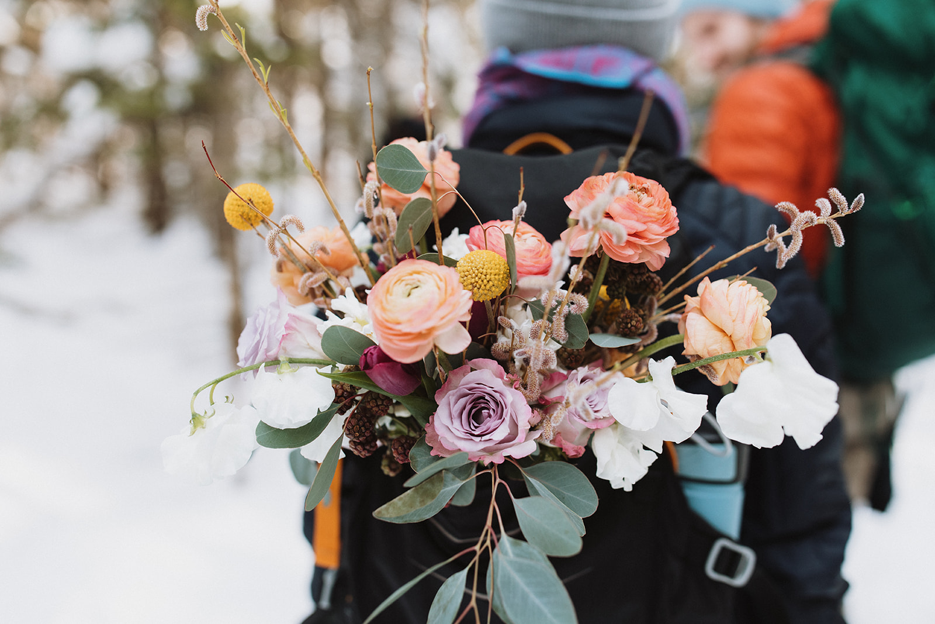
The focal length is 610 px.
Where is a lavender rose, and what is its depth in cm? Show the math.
Location: (481, 416)
Opposite edges: (436, 392), (535, 446)
Size in the image = sqrt((535 - 436)**2 + (446 - 392)**2) = 113 px
Physical size ~ 6.0 cm
Depth = focal length * physical size / size in the image = 610 * 6.0 / 113 = 32.4 cm
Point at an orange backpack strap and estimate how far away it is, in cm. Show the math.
Location: (329, 525)
Opposite edges: (325, 567), (339, 459)
Size in the image = sqrt((339 - 325)**2 + (567 - 459)**2) = 109 px
Physical size ~ 10.2 cm
Depth = focal length * physical size / size in the image = 610 * 10.2 / 109 = 57.1 cm
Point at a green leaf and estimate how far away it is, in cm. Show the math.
Location: (421, 500)
Opposite edges: (381, 519), (464, 479)
Size in the image = sqrt((464 - 381)**2 + (519 - 479)**2) = 92 px
Physical size ~ 5.1 cm
Depth = focal length * physical size / size in the image = 610 * 5.1 / 92 = 33.8 cm
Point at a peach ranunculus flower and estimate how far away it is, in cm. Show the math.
Location: (629, 214)
Opposite edges: (565, 200), (674, 233)
Size in the image = sqrt((674 - 565)**2 + (233 - 200)**2) = 114 px
Physical size ~ 6.1 cm
Depth = focal length * physical size / size in the image = 610 * 6.1 / 114 = 32.6 cm
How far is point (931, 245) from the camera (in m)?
0.75
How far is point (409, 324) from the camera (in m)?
0.28
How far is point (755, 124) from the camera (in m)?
0.84
